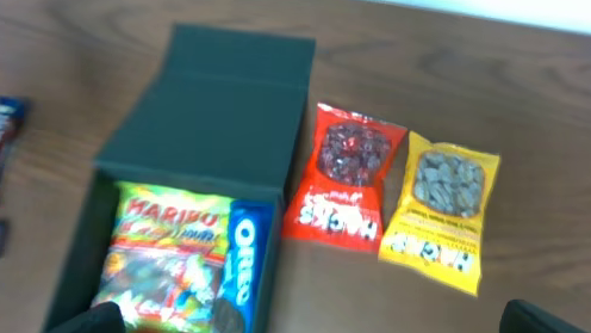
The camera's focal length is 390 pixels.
If the red packet seen at [331, 216] is moved to line up with the still gripper, must that move be to the right?
Answer: no
Looking at the image, is the blue Oreo packet seen at [250, 221] to the left or to the right of the gripper's fingertips?
Answer: left
